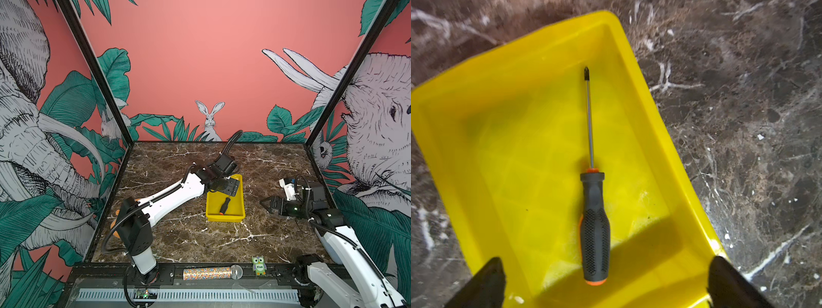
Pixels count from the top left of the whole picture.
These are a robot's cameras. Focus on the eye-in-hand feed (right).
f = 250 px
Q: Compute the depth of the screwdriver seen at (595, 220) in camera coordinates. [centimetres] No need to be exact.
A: 24 centimetres
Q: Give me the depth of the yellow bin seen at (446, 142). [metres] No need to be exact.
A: 0.20 metres
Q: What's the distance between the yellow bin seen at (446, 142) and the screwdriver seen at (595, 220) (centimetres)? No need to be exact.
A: 14 centimetres
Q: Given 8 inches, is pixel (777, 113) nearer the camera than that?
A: nope
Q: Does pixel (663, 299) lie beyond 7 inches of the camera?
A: yep
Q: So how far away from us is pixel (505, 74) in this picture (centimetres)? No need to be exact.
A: 20 centimetres
